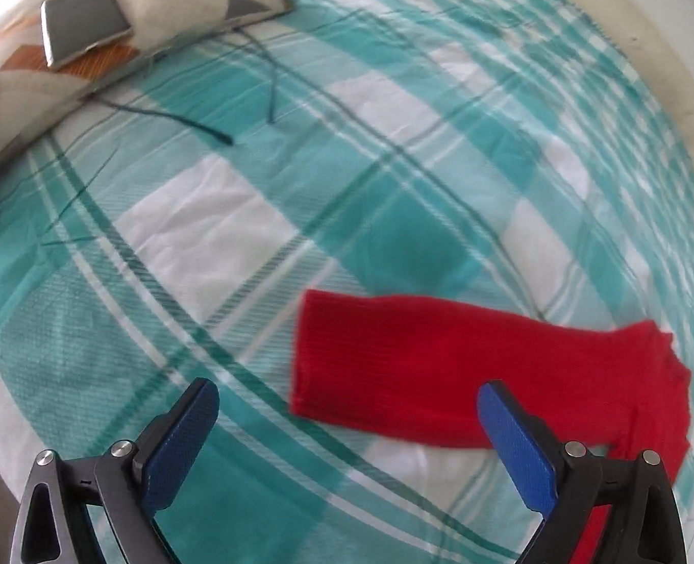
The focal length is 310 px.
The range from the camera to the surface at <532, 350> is 7.4 inches.
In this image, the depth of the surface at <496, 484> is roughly 6.2 inches.
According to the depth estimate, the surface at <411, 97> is 9.4 inches from the camera.
